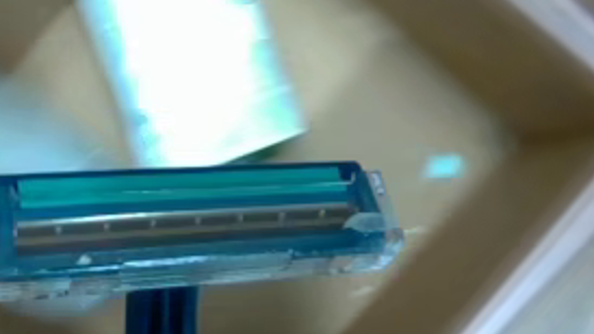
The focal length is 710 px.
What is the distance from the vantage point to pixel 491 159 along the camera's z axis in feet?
1.045

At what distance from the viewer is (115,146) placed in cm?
29.8

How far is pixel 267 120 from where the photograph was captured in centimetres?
28.2

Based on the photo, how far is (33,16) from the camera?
0.264 metres

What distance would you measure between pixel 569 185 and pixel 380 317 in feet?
0.315

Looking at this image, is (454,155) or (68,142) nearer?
(68,142)

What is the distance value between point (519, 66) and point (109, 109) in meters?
0.160

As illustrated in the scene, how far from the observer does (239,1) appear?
0.282 meters

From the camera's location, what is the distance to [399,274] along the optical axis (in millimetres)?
313

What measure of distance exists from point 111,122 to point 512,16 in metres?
0.160

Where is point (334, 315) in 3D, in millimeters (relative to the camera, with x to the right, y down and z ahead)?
(16, 65, 310)

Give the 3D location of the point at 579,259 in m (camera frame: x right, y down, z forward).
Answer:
(0.119, 0.040, 0.323)

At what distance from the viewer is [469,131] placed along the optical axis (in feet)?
1.044

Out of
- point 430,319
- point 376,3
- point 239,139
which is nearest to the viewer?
point 430,319

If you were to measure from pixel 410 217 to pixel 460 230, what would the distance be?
2.1 cm

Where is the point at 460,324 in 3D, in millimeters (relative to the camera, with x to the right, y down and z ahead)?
(49, 48, 222)

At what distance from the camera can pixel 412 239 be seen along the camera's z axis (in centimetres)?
31.5

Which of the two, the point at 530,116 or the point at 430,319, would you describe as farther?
the point at 530,116

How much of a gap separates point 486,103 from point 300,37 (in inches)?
3.22

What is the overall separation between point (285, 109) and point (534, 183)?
0.095 metres

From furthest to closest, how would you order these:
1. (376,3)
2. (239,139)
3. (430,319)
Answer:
(376,3) > (239,139) > (430,319)

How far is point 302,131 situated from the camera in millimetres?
282

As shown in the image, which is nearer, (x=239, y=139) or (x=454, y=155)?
(x=239, y=139)
